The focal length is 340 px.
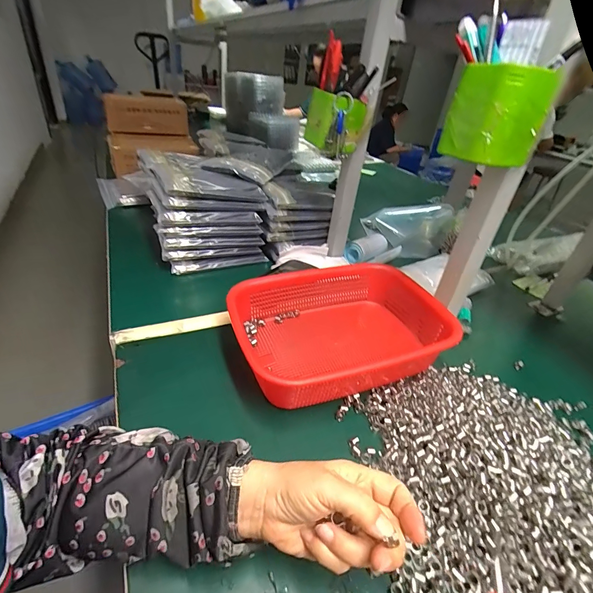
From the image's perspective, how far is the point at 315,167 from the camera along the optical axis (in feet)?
4.938

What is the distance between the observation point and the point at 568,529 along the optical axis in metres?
0.286

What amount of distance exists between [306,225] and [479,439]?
50.1 centimetres

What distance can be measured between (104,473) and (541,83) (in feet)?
1.595

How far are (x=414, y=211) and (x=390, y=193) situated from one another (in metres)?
0.709

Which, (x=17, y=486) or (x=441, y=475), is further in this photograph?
(x=441, y=475)

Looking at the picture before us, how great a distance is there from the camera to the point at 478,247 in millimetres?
435

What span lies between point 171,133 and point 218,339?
1.156 m

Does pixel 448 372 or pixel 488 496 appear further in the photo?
pixel 448 372

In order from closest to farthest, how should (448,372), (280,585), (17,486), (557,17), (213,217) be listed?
1. (17,486)
2. (280,585)
3. (557,17)
4. (448,372)
5. (213,217)

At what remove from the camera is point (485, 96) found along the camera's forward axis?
1.041ft

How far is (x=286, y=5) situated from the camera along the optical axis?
850 millimetres

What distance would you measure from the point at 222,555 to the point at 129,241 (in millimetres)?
847

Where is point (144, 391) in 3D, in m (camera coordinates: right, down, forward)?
(-0.187, 0.117, 0.418)

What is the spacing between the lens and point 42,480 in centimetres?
24.7

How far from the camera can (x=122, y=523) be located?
25.2 cm

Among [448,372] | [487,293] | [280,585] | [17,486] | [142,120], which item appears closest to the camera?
[17,486]

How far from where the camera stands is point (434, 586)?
0.273 meters

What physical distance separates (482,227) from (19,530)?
1.700ft

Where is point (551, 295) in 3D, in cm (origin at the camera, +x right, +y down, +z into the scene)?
(50.6, -0.2, 67.3)

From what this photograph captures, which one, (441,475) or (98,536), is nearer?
(98,536)

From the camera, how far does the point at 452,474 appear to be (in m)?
0.332

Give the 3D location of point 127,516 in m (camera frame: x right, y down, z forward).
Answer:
(-0.126, 0.164, 0.253)
